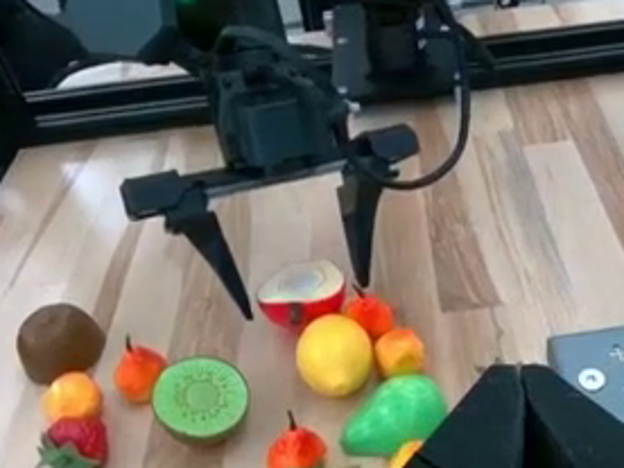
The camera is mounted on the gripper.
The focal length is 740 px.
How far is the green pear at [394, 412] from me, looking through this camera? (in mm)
389 mm
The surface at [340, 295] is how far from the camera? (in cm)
45.5 cm
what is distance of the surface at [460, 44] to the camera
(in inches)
26.3 in
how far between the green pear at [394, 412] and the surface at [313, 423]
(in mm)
55 mm
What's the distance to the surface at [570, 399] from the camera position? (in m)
0.084 m
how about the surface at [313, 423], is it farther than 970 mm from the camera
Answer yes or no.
No
